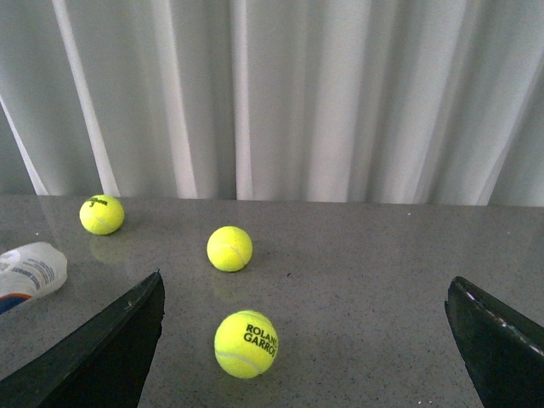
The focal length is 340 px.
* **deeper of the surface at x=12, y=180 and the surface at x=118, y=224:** surface at x=12, y=180
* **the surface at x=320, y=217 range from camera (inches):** 26.1
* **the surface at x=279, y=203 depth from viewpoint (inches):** 27.8
